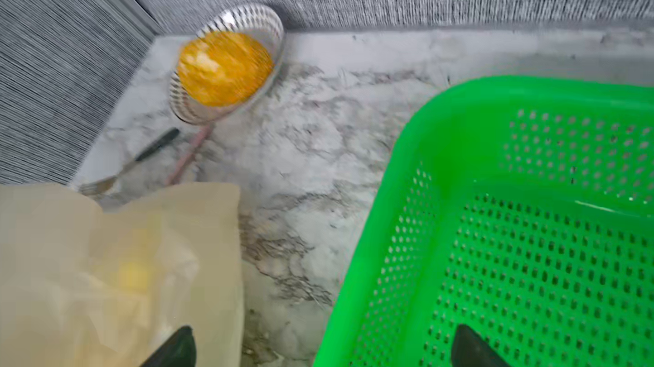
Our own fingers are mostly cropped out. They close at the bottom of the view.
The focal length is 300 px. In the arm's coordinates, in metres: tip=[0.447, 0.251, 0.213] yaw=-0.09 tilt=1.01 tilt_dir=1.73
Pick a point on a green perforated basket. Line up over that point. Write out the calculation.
Green perforated basket: at (569, 218)
Where the gripper would land: (409, 351)
Error right in the picture ~ 0.137 m
Error up in the picture ~ 0.089 m
Picture right, in the arm's axes = (cos(yaw), sin(yaw)) = (cos(-0.09), sin(-0.09)) = (0.996, -0.090)
Picture up, in the arm's axes = (-sin(yaw), cos(yaw)) = (0.090, 0.996)
Move = error right * picture right + error up * picture up = 0.137 * (0.996, -0.090) + 0.089 * (0.090, 0.996) = (0.144, 0.076) m
New position = tip + move = (0.447, 0.251) + (0.144, 0.076) = (0.591, 0.327) m
Length of the move = sqrt(0.144**2 + 0.076**2) = 0.163 m
Lined up to begin with (within 0.02 m)? 0.163 >= 0.02, so no
